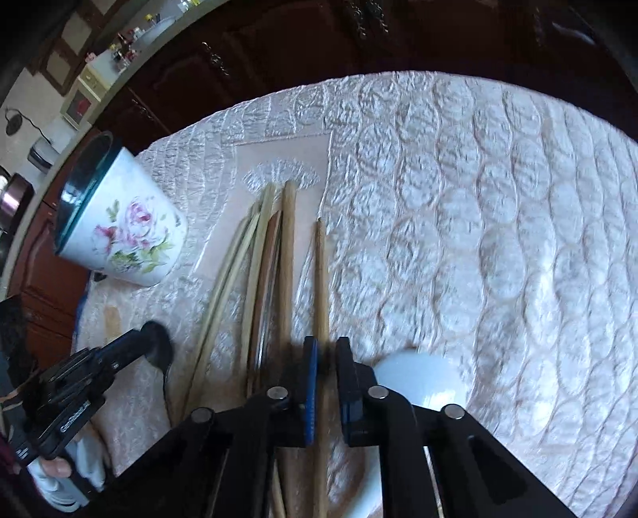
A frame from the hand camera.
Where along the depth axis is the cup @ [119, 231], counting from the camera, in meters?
around 0.148 m
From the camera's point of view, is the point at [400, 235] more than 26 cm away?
no
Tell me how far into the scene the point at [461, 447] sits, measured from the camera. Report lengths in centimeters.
around 4.9 cm
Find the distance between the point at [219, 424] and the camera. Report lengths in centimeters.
around 6.4 cm
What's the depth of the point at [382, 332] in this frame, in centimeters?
around 11.3 cm
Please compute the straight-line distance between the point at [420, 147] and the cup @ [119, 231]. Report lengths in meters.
around 0.234 m
